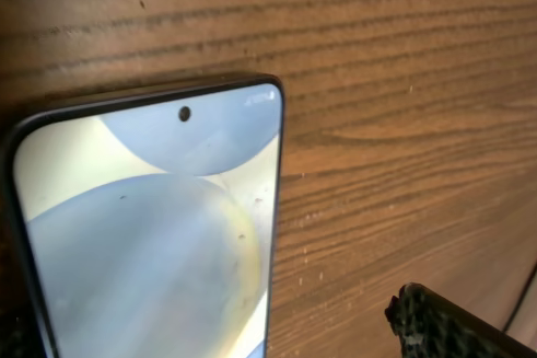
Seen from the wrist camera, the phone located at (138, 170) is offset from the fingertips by 18 millimeters left.
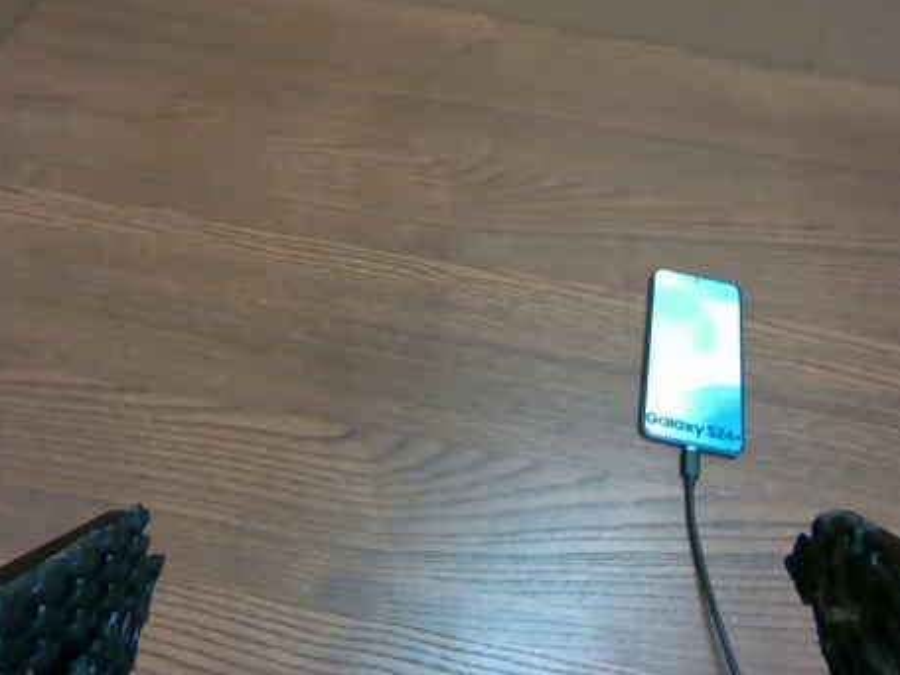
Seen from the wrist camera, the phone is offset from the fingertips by 180 millimeters right.
